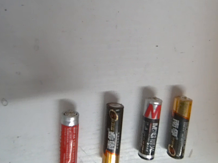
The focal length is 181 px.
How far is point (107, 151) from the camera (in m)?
0.142
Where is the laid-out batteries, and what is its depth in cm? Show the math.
Pixel: (148, 128)
Opposite edges: (145, 159), (154, 97)
Apparent size = √((154 − 145)² + (159 − 97)²) = 63 px
Actual size ≈ 4.9 cm
Distance = focal length × actual size / apparent size = 181 × 4.9 / 63 = 14.1 cm
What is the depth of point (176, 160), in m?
0.167
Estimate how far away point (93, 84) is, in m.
0.143
